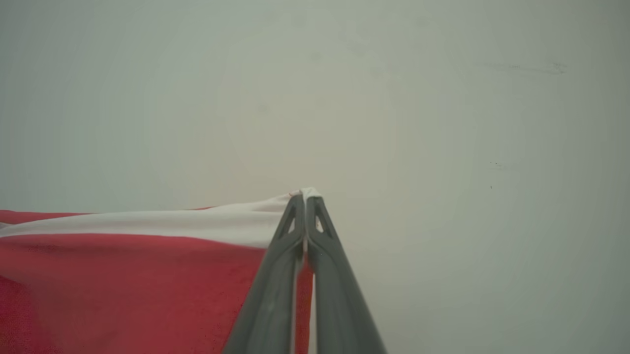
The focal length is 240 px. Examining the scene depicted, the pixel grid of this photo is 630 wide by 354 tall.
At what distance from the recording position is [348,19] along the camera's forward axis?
32.3 cm
